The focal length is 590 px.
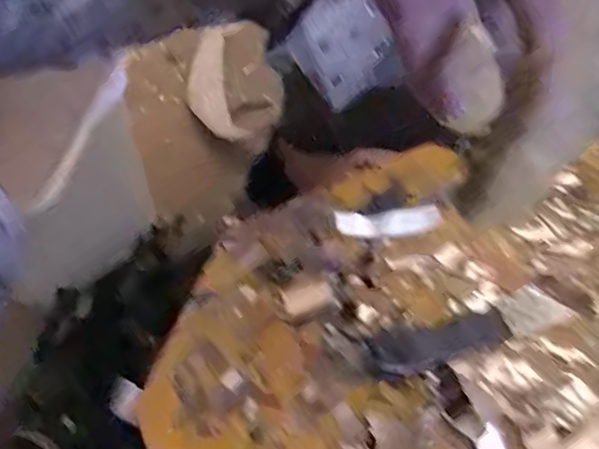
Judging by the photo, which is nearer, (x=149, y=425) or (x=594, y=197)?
(x=149, y=425)

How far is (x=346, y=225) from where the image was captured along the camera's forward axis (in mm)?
353

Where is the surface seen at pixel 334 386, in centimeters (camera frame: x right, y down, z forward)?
(1.7, 7.7, 28.4)

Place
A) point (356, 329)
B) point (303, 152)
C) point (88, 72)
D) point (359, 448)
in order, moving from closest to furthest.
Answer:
point (359, 448)
point (356, 329)
point (88, 72)
point (303, 152)

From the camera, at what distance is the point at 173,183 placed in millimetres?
809

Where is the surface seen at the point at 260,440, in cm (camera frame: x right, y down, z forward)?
(-1.8, 9.8, 26.9)

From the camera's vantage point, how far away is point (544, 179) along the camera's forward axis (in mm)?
379

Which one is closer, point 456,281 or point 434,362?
point 434,362

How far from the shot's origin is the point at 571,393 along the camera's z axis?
280mm

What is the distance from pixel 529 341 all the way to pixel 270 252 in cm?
14.4

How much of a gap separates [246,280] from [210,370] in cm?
5.7

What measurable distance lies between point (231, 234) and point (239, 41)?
0.708m

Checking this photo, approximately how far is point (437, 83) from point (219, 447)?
0.186m

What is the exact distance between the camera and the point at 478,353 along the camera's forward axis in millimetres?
291

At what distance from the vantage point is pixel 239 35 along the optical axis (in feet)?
3.232

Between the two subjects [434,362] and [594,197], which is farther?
[594,197]

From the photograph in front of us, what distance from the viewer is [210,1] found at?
41.2cm

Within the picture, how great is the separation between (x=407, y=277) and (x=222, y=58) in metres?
0.730

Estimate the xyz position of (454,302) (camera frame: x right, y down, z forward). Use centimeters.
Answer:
(8.1, 4.1, 31.5)

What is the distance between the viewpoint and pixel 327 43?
40.5 centimetres

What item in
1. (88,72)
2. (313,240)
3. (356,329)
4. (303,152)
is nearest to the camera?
(356,329)

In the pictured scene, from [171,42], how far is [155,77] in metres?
0.104

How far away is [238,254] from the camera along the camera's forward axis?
347mm
